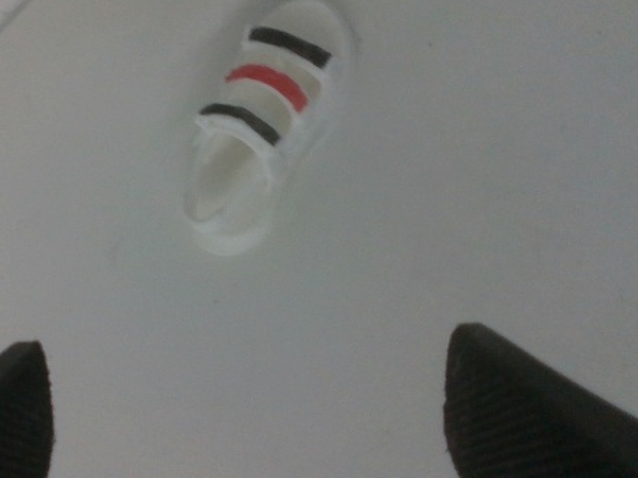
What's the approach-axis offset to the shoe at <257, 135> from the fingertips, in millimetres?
174
